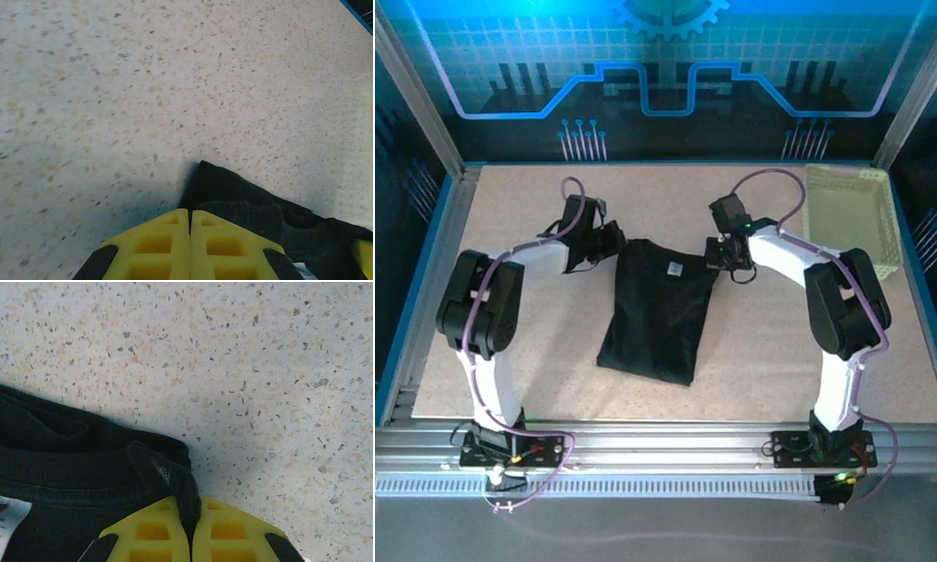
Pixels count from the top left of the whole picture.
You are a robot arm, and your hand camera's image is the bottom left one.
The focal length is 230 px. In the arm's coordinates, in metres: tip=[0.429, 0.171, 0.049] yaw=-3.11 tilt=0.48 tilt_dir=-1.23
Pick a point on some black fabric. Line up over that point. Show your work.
Black fabric: pixel (70, 469)
Spot straight below the gripper: (200, 486)
Gap right in the image: about -0.070 m
Gap up in the image: about 0.010 m
Image right, in the arm's axes = (cos(yaw), sin(yaw)) = (cos(-3.11), sin(-3.11)) = (-1.000, -0.032)
Image up, in the arm's axes = (-sin(yaw), cos(yaw)) = (0.032, -1.000)
Move = gap right * image right + gap up * image up = -0.070 * (-1.000, -0.032) + 0.010 * (0.032, -1.000) = (0.070, -0.008) m
New position = tip + move = (0.429, 0.171) + (0.070, -0.008) = (0.499, 0.163) m
Length of the move = sqrt(0.070^2 + (-0.008)^2) = 0.070 m
Lined up before moving (within 0.02 m)? 0.070 >= 0.02, so no
